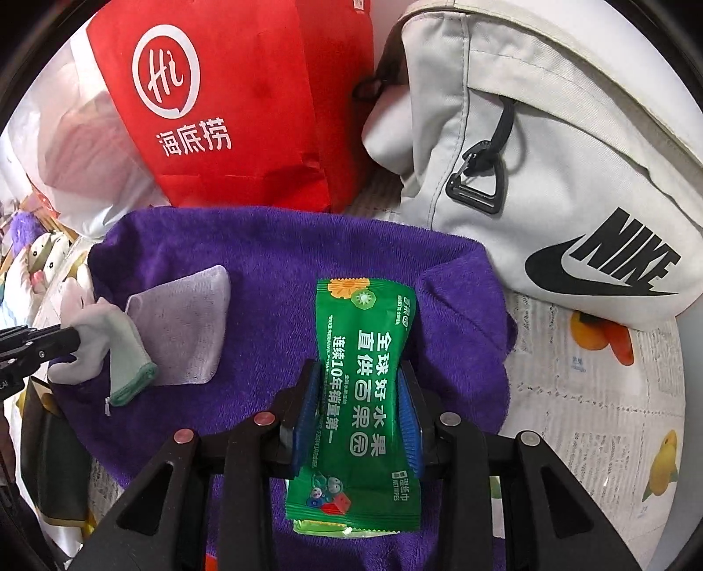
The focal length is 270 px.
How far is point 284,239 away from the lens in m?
0.179

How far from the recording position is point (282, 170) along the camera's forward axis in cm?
16.6

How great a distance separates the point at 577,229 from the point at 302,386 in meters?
0.156

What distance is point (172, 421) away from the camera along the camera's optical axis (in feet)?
0.442

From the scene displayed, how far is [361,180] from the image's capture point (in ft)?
0.716

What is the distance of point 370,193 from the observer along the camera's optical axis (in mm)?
230

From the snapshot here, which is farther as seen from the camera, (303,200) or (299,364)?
(303,200)

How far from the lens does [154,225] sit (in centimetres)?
20.3

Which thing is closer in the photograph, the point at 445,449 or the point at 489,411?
the point at 445,449

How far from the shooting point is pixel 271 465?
6.4 cm

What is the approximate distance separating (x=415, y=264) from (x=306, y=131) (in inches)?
4.11

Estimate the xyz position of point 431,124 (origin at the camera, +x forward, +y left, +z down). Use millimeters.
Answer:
(128, -43, -100)

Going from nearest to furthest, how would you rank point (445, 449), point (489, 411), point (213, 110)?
1. point (445, 449)
2. point (489, 411)
3. point (213, 110)

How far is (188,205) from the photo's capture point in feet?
0.760

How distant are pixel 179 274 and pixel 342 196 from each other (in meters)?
0.151

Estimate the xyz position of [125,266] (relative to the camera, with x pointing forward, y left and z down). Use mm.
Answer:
(197, 234, -33)

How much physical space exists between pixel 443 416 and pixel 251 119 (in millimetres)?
186
